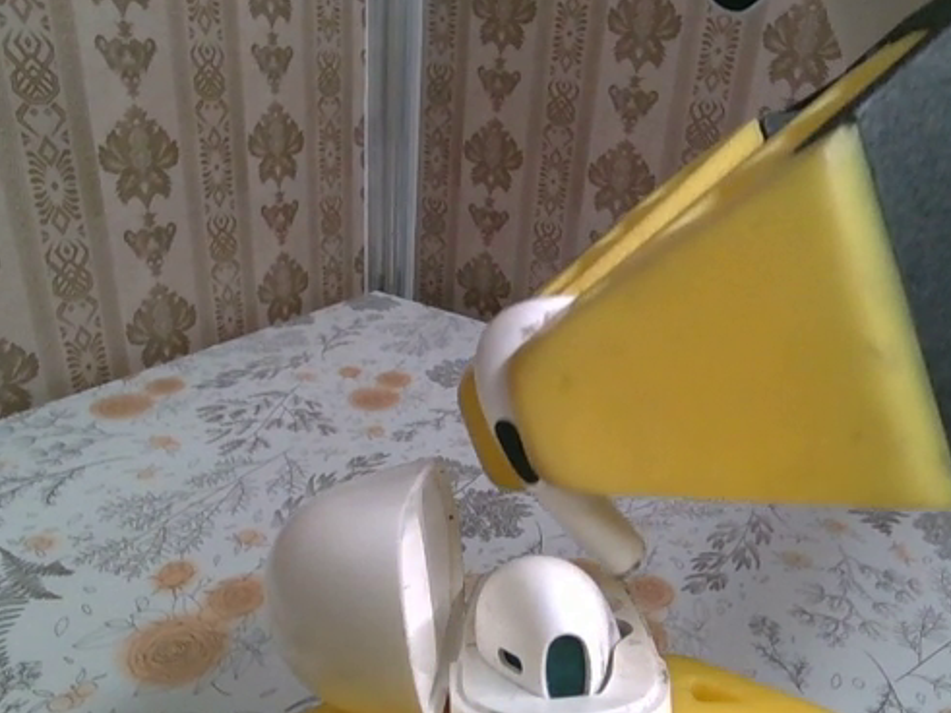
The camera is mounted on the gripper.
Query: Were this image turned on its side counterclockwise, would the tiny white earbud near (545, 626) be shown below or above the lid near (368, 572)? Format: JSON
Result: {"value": "above"}
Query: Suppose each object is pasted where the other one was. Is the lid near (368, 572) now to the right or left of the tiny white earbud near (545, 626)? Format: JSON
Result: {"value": "right"}
